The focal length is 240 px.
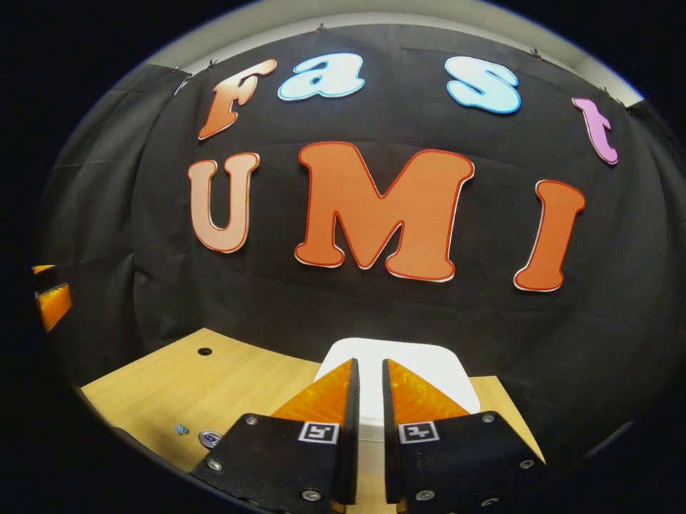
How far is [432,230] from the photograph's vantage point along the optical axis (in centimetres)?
41.9

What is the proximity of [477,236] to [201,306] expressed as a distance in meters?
0.90

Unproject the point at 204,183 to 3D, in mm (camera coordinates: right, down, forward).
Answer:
(-418, -245, 553)

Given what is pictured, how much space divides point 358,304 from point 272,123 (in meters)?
0.55

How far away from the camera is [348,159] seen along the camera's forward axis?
16.85 inches

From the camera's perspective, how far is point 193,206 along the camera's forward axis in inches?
23.16

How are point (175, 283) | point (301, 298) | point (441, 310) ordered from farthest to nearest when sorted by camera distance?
point (175, 283) > point (301, 298) > point (441, 310)

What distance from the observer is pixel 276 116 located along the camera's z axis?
45.1 cm

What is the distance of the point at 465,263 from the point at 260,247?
48.0 cm

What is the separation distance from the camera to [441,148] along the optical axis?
1.234 ft

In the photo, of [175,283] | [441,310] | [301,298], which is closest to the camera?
[441,310]

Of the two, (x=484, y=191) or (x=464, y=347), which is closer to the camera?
(x=484, y=191)

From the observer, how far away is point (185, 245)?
2.107 feet

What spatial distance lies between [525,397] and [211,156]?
1318mm

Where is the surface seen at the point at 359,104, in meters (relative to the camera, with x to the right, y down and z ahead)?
(0.024, -0.382, 0.396)

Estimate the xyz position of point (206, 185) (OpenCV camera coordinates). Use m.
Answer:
(-0.404, -0.237, 0.551)

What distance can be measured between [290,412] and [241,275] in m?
0.59

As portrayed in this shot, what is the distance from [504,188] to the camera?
0.35m

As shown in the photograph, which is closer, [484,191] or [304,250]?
[484,191]

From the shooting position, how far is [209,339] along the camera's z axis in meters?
0.68

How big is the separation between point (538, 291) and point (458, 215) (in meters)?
0.29

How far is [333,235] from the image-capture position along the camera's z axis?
486 millimetres

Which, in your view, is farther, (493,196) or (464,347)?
(464,347)
